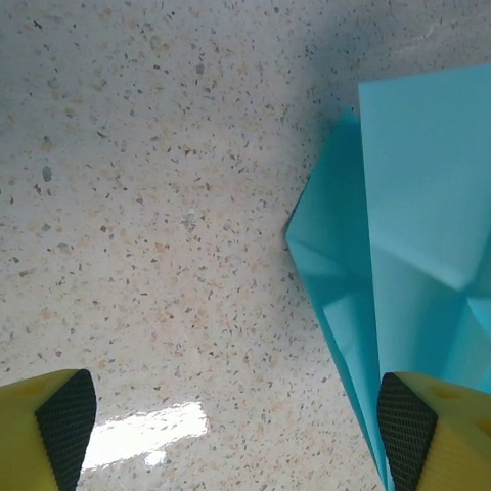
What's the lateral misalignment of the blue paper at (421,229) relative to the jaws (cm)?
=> Right 8.3 cm.
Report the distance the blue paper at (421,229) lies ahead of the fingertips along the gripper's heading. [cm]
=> Roughly 9.6 cm.
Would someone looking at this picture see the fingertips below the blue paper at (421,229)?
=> Yes.
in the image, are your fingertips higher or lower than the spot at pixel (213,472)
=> Higher.
